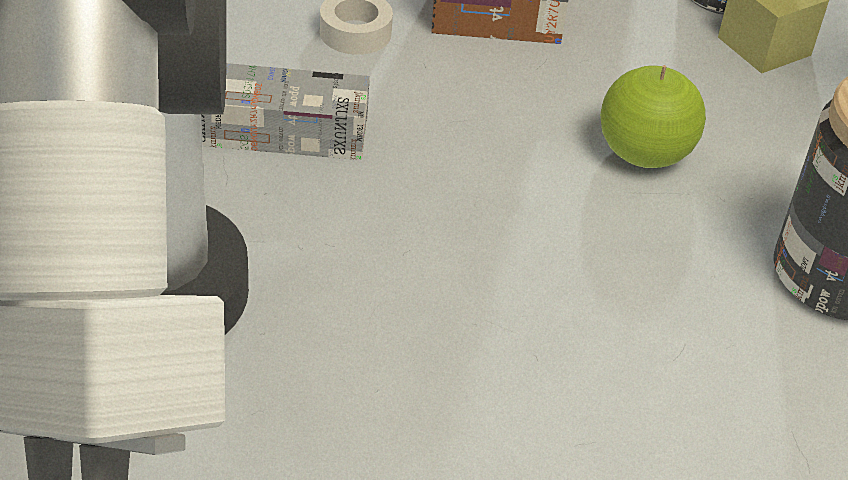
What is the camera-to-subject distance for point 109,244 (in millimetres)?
497

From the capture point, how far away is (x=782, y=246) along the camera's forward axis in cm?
86.3

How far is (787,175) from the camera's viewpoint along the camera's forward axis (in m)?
0.951

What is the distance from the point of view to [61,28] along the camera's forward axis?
49.4 cm

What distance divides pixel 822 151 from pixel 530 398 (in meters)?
0.218

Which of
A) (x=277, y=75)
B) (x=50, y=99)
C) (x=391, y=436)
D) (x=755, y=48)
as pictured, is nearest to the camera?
(x=50, y=99)

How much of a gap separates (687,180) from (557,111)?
0.348 feet

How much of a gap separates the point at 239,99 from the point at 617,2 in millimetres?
335

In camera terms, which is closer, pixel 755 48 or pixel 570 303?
pixel 570 303

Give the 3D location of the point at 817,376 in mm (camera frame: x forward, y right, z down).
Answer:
(821, 230, 80)

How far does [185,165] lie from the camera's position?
0.735m

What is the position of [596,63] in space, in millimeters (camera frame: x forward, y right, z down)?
(1027, 126, -129)

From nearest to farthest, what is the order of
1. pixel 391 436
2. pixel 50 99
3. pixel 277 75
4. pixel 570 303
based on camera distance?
pixel 50 99 → pixel 391 436 → pixel 570 303 → pixel 277 75

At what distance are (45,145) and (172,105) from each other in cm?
19.8

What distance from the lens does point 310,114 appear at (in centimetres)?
90.6

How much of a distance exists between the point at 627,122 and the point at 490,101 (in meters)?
0.117

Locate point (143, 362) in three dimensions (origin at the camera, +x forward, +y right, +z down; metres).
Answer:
(0.482, -0.096, 0.042)

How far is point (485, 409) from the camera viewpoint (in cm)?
78.6

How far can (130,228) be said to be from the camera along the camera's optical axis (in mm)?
502

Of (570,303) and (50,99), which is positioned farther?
(570,303)

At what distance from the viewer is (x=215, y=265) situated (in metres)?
0.803

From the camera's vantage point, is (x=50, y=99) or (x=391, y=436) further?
(x=391, y=436)

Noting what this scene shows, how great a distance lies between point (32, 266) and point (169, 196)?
25.1 cm
